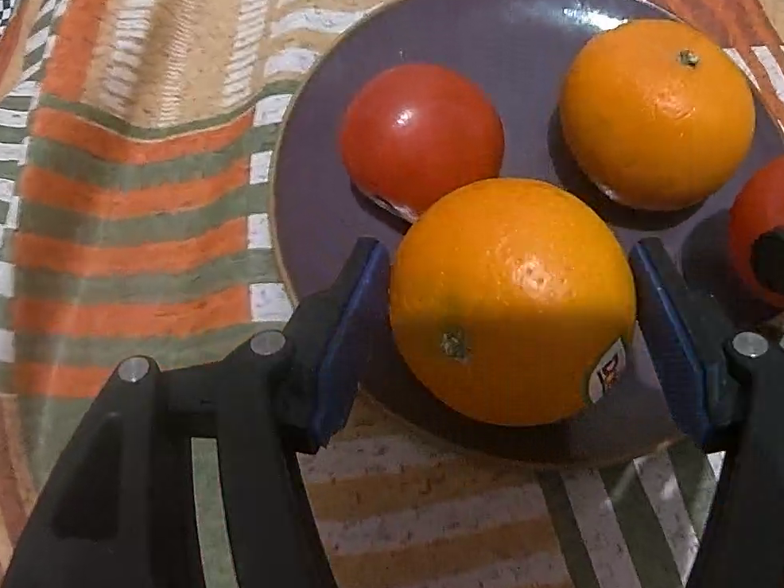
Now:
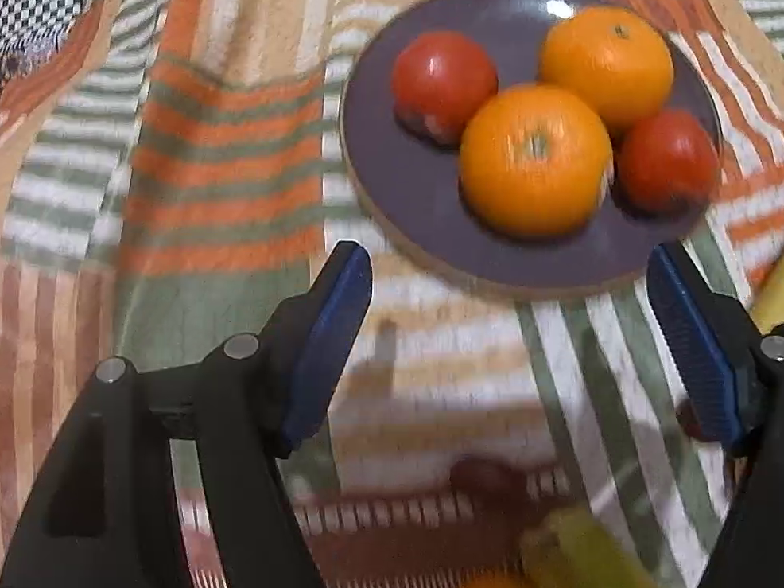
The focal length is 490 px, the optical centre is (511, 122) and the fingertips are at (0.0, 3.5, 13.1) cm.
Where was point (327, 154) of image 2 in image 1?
[254, 242]
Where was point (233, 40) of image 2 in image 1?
[143, 63]
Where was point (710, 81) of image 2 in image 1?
[775, 113]
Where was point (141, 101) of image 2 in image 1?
[23, 159]
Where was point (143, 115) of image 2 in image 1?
[23, 182]
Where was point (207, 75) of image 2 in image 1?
[107, 116]
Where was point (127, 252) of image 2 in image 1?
[25, 366]
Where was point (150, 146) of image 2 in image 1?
[33, 226]
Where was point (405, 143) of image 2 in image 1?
[366, 228]
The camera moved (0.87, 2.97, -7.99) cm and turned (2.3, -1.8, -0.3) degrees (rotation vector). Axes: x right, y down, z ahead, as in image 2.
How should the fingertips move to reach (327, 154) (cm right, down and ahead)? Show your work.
Same point in image 1: (254, 242)
Lens distortion: too large to triangulate
Depth ≈ 22.0 cm
Right of the camera ≈ -8.7 cm
Down from the camera ≈ 1.5 cm
Offset = (right, down, depth) - fingertips = (-8.7, 1.5, 22.0) - (0.0, 3.5, 13.1) = (-8.7, -2.0, 8.9) cm
Would the fingertips close on that exact spot? no
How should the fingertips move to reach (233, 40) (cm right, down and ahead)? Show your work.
Same point in image 1: (143, 63)
Lens distortion: too large to triangulate
Depth ≈ 25.8 cm
Right of the camera ≈ -16.8 cm
Down from the camera ≈ -5.0 cm
Offset = (right, down, depth) - fingertips = (-16.8, -5.0, 25.8) - (0.0, 3.5, 13.1) = (-16.8, -8.5, 12.7) cm
Would the fingertips close on that exact spot? no
